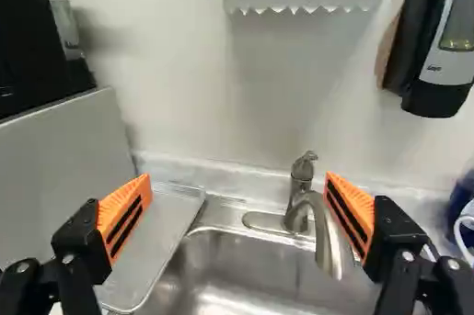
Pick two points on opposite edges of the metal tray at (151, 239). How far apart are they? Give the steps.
Physical size ~ 32.0 cm
Endpoints: (113, 311), (182, 185)
Size in pixels = sqrt((182 - 113)**2 + (311 - 185)**2) = 144 px
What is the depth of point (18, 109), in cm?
38.1
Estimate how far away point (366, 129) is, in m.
0.511
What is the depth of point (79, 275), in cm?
9.7
